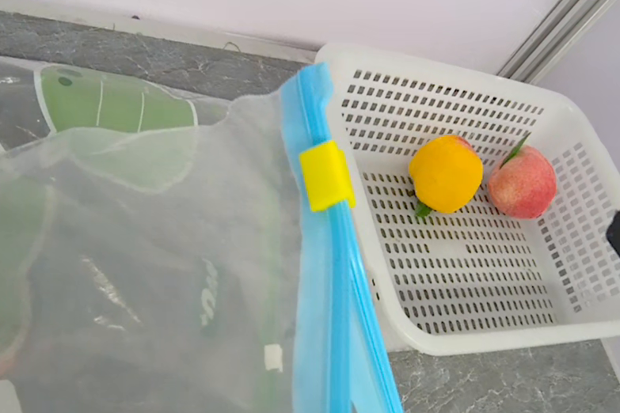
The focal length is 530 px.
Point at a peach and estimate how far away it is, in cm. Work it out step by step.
Location: (521, 187)
Edges: (501, 165), (548, 206)
Size in the image = √((548 - 501)² + (206 - 165)²) = 62 px
Physical size ≈ 6.5 cm
Depth = focal length · physical size / size in the image = 530 · 6.5 / 62 = 55.6 cm
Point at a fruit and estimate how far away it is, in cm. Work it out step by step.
Location: (447, 164)
Edges: (413, 181), (482, 168)
Size in the image = √((482 - 413)² + (181 - 168)²) = 70 px
Physical size ≈ 6.7 cm
Depth = focal length · physical size / size in the image = 530 · 6.7 / 70 = 50.7 cm
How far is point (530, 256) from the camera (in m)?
0.612
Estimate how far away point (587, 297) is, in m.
0.563
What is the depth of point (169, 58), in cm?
50.5
